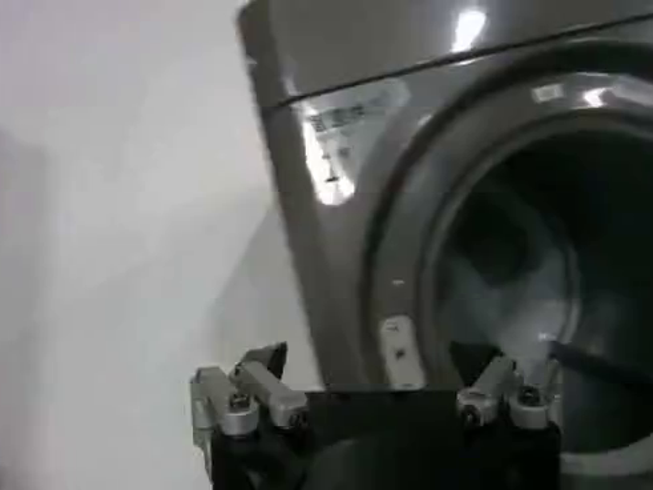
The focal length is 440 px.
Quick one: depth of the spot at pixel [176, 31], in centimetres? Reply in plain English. In this image, the depth of the spot at pixel [176, 31] is roughly 56.3 cm.
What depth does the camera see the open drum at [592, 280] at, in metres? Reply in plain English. The depth of the open drum at [592, 280] is 0.523 m.
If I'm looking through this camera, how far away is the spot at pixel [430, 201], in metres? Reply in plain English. Along the camera's viewing axis, the spot at pixel [430, 201] is 0.461 m out.
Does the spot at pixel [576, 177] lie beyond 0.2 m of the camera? yes
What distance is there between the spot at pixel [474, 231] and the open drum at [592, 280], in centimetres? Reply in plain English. The distance of the spot at pixel [474, 231] from the open drum at [592, 280] is about 17.3 cm.
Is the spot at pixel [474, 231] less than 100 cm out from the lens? yes
